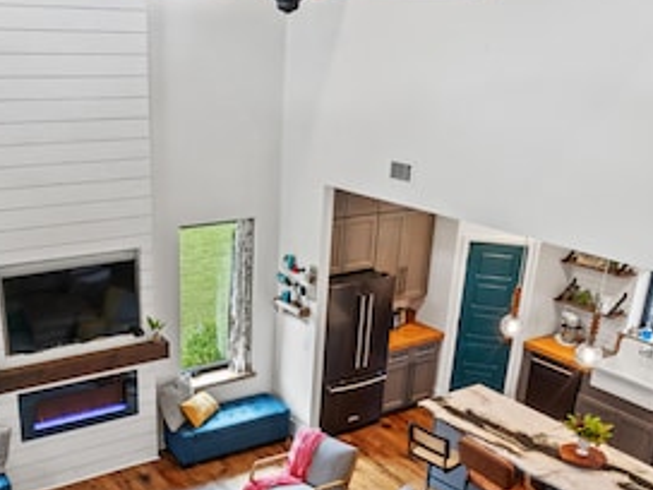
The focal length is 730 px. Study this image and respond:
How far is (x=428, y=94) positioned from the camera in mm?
5669

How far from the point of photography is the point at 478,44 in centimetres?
527

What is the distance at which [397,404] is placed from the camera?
27.1 ft

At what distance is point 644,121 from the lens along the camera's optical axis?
4435 millimetres

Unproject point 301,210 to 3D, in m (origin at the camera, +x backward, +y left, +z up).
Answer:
(-7.11, 0.27, 0.32)

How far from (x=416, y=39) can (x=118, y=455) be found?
4.49m

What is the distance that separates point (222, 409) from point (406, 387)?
2211 mm

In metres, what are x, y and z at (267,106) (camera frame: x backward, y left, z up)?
(-7.04, 0.59, 1.28)

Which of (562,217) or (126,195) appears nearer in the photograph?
(562,217)

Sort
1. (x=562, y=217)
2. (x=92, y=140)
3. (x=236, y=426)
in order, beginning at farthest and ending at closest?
(x=236, y=426) → (x=92, y=140) → (x=562, y=217)

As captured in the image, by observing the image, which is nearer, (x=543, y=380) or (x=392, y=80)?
(x=392, y=80)

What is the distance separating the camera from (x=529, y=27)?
16.3 ft

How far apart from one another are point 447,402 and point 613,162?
2.81m

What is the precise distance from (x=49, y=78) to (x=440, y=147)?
3.05 m

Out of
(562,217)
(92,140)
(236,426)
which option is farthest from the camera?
(236,426)

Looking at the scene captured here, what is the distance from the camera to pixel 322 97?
6680 mm

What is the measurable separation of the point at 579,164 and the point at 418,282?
3.92 metres

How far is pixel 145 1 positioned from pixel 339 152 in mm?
2043

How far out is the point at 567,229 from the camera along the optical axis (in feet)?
15.9

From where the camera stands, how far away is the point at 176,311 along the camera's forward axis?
6.88 m

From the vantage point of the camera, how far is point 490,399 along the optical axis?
6.69 m

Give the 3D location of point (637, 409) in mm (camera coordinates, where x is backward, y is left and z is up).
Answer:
(-7049, -2842, -1554)

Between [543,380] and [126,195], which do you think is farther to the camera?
[543,380]
